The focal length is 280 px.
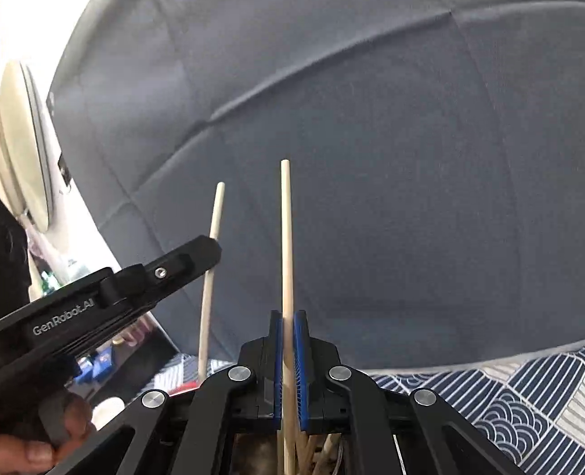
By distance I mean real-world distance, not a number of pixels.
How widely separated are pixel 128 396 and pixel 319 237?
1.620 ft

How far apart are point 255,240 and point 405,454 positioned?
23.0 cm

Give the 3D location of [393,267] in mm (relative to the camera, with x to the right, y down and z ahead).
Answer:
(83, 24, 218)

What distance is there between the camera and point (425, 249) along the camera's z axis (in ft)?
0.65

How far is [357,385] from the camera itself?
71 millimetres

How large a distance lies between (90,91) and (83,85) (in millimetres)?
29

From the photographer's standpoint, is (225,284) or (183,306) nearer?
(225,284)

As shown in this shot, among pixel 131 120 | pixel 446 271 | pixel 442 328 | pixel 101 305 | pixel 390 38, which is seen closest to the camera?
pixel 101 305

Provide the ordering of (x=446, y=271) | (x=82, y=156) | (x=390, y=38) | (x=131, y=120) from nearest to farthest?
(x=390, y=38) → (x=446, y=271) → (x=131, y=120) → (x=82, y=156)

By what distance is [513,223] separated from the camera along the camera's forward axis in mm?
155

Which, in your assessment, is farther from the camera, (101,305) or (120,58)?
(120,58)

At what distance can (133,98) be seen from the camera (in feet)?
0.80

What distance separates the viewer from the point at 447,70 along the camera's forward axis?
0.431ft

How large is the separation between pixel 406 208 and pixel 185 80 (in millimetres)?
219

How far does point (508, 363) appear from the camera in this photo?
0.20 meters

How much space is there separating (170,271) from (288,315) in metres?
0.06

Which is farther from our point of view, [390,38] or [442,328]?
[442,328]

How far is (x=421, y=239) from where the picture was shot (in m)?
0.20

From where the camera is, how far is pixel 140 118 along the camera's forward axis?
0.25 metres

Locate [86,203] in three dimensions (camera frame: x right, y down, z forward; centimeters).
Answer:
(-38.3, -7.0, 41.1)

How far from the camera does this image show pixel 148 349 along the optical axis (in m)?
0.48

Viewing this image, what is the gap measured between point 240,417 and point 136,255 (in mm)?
413

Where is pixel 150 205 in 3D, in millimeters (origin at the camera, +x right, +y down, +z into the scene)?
(-177, -42, 315)
